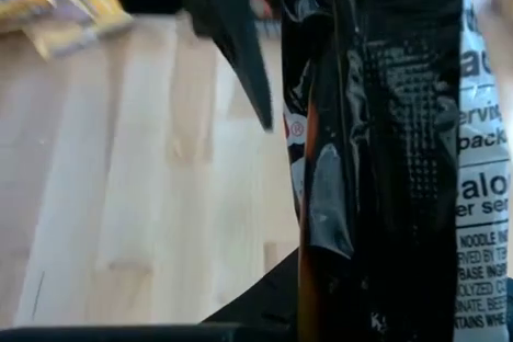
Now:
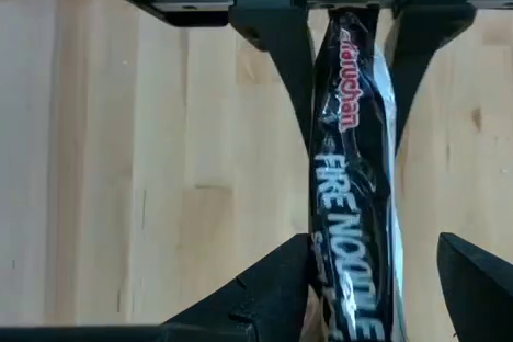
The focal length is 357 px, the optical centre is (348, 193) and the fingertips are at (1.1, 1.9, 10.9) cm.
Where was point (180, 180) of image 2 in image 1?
[89, 261]
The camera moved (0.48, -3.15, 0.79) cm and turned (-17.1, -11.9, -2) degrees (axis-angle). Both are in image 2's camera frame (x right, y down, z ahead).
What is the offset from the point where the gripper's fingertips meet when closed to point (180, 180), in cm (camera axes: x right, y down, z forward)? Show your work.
In image 1: (89, 261)
Lens distortion: small
Without the rotation = (89, 261) rotated by (17.1, 11.9, 2) degrees = (190, 145)
Disparity in y = 145 - 180 = -35 px
Pixels from centre = 145 - 193 = -48 px
Depth = (focal length * move down - pixels from centre * move ahead) / disparity = (357 * (-3.15) - (-48) * 0.79) / (-35) = (-1124.55 - (-37.92)) / (-35) = -1086.63 / (-35) = 31.0 cm
Right of the camera = (x - centre x) * depth / focal length = (180 - 348) * 31.0 / 357 = -14.6 cm
Down from the camera = (y - centre y) * depth / focal length = (180 - 193) * 31.0 / 357 = -1.1 cm
Offset = (right, down, depth) - fingertips = (-14.6, -1.1, 31.0) - (1.1, 1.9, 10.9) = (-15.7, -3.0, 20.1) cm
Between the fingers? no
